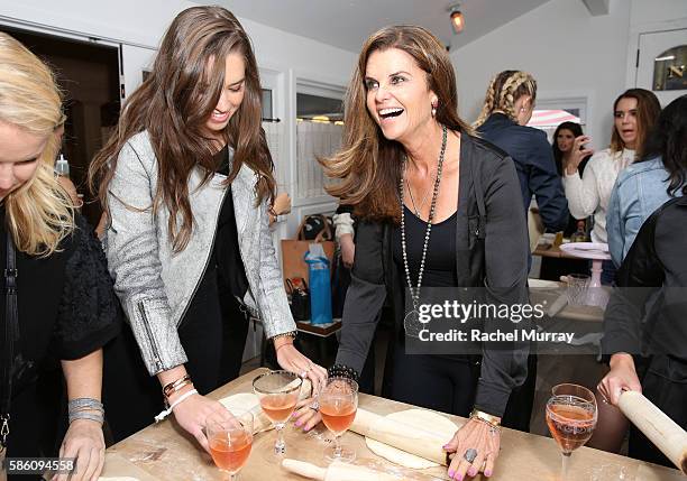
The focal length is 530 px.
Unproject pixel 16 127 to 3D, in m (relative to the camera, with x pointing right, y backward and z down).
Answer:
(-0.54, -0.87, -0.19)

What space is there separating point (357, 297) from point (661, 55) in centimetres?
479

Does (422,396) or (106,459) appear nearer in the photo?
(106,459)

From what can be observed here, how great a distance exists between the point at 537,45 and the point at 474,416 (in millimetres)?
5279

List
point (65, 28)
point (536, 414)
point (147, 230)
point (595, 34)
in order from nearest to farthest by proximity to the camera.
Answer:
point (147, 230) < point (65, 28) < point (536, 414) < point (595, 34)

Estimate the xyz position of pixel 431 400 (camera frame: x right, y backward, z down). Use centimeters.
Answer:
(25, -149, 45)

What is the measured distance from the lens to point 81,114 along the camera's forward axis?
8.79ft

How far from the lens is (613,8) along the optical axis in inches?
201

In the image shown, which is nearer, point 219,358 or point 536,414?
point 219,358

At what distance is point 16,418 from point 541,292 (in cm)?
222

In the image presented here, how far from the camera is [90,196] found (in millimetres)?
2863

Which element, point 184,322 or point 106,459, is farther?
point 184,322

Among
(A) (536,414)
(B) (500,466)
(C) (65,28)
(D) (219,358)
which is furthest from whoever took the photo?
(A) (536,414)

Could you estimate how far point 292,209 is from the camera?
14.0ft

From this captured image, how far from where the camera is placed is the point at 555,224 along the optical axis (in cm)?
268

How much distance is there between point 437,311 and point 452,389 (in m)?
0.22

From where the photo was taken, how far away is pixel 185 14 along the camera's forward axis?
1.31 m

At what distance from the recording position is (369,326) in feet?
4.91

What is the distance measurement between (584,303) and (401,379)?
1279 mm

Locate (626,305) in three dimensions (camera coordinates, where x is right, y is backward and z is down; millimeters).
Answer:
(801, -1499, 184)

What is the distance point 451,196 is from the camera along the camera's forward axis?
1419 millimetres

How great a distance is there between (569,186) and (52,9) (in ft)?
9.71

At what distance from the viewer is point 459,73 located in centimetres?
593
